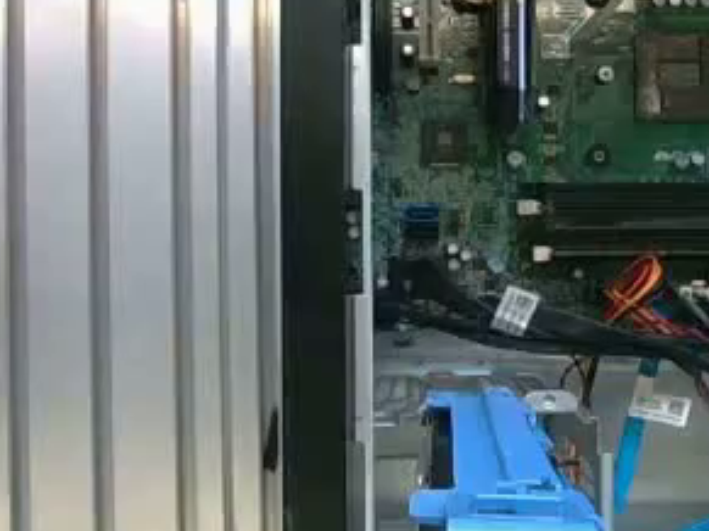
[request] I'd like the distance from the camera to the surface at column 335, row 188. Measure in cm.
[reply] 28.9 centimetres
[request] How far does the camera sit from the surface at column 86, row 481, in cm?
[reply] 47.1 centimetres
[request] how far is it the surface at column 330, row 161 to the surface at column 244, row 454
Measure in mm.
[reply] 219 millimetres
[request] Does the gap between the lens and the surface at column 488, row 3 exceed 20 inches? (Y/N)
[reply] N
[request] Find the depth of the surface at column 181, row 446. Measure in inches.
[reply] 18.6 inches
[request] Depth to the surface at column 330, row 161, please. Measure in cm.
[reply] 28.9 centimetres
